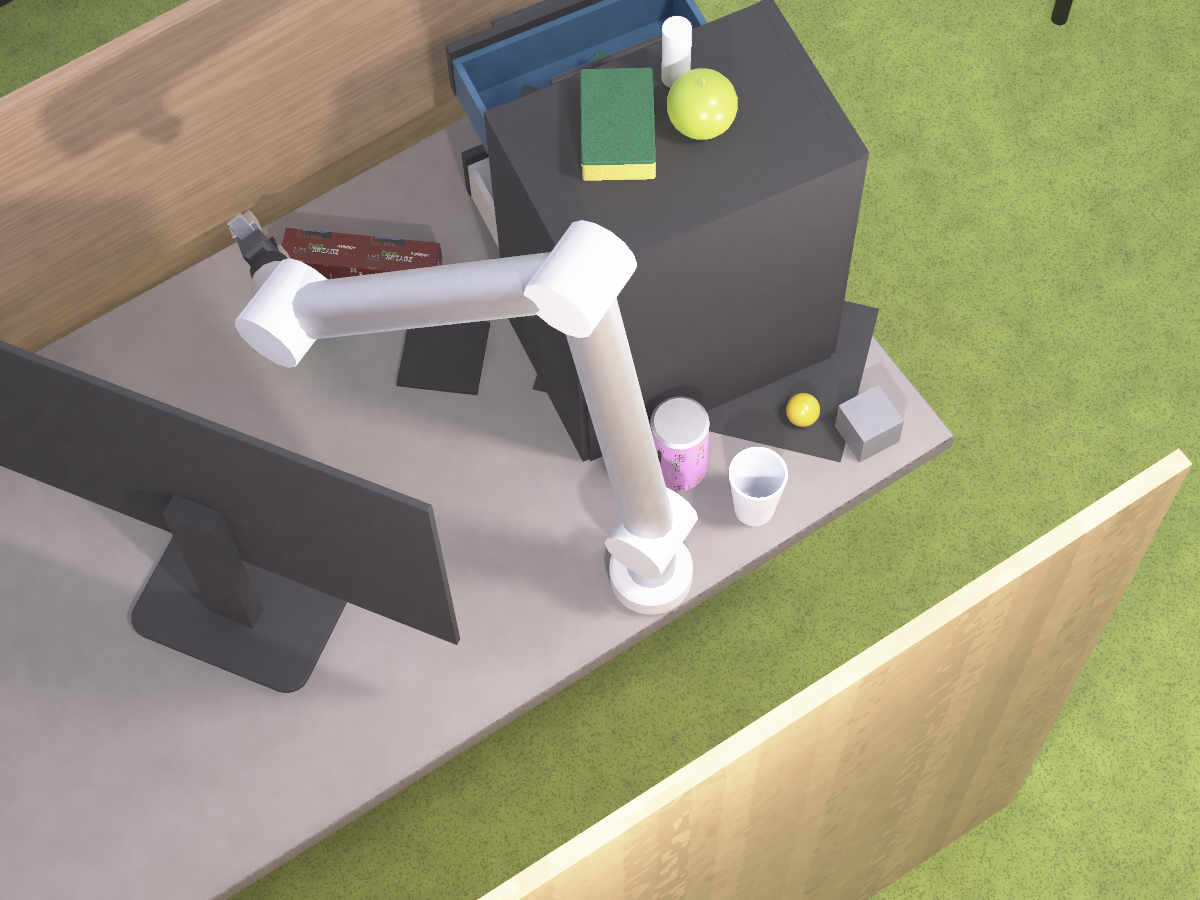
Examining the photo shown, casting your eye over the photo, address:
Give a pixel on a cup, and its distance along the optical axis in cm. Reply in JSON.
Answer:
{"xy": [757, 484], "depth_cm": 252.4}

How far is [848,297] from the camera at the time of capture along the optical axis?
11.455 feet

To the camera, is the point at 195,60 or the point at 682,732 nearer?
the point at 195,60

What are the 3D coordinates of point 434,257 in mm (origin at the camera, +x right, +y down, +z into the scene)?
(-200, -233, 2642)

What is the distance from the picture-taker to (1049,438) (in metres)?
3.377

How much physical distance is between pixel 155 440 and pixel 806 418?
0.793m

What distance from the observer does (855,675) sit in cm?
201.9

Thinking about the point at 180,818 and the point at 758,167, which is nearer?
the point at 758,167

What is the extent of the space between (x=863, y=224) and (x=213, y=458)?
5.556 ft

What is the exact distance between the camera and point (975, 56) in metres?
3.688

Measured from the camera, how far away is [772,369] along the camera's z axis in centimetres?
256.9

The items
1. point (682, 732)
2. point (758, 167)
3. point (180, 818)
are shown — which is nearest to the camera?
point (758, 167)

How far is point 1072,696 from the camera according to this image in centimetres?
319.6

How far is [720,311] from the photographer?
237.7 cm

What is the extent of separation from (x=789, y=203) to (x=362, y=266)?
0.627 metres

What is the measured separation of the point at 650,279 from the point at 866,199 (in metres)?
1.401

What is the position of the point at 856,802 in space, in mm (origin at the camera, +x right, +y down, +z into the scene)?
(290, 398, 2471)

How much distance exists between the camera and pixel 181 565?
250.3cm

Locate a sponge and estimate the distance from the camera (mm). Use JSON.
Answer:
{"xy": [617, 124], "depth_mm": 2207}
